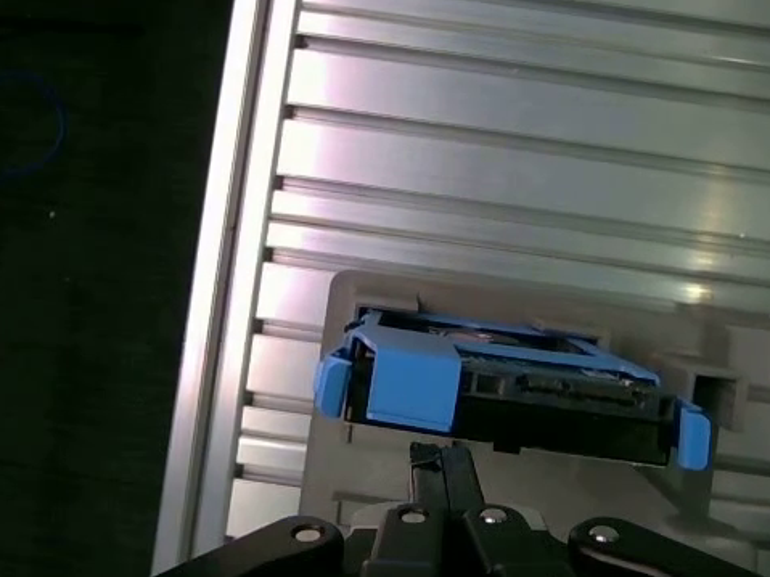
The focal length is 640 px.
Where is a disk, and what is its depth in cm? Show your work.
Position in the image: (508, 383)
Opposite edges: (321, 360), (707, 417)
Size in pixels = √((707 − 321)² + (417 − 360)²) = 390 px
Physical size ≈ 11.5 cm
Depth = focal length × physical size / size in pixels = 640 × 11.5 / 390 = 18.9 cm
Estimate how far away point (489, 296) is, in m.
0.345
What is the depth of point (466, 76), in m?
0.351
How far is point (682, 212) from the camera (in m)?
0.348
